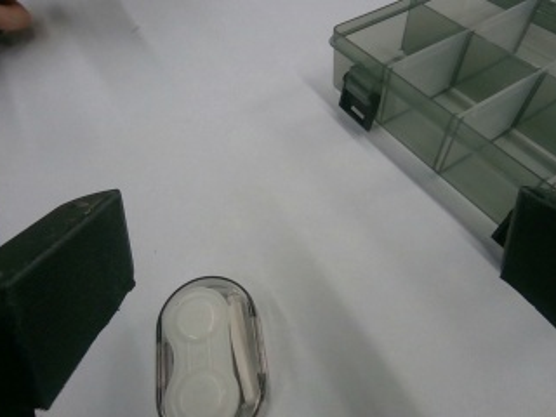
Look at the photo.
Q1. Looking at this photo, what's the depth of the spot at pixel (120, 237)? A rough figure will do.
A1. Estimated at 9 centimeters.

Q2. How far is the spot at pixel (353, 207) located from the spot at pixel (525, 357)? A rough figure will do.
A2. The distance is about 10 centimeters.

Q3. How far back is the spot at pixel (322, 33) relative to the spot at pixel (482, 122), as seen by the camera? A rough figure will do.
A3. The gap is 10 centimeters.

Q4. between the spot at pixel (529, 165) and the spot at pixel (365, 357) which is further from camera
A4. That's the spot at pixel (529, 165).

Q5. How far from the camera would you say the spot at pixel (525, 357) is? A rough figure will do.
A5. 15 centimeters, roughly.

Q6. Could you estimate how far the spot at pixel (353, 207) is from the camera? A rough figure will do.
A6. Close to 20 centimeters.

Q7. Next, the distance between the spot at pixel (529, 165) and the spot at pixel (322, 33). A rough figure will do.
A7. I'd say 18 centimeters.

